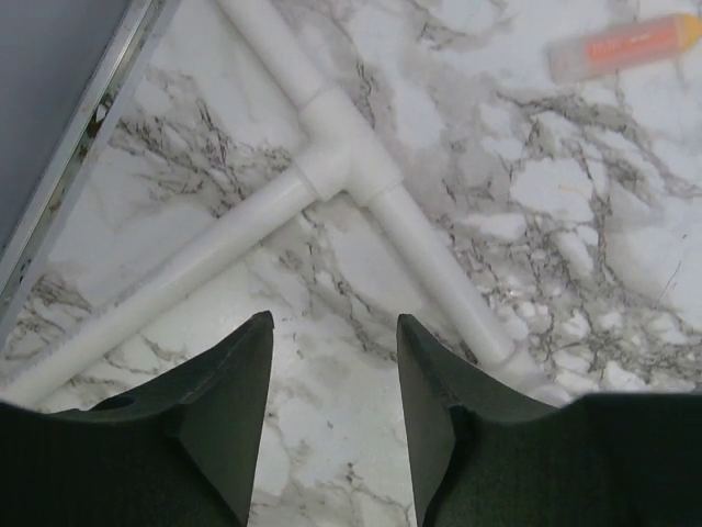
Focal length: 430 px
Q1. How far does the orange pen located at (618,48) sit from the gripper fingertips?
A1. Roughly 251 millimeters.

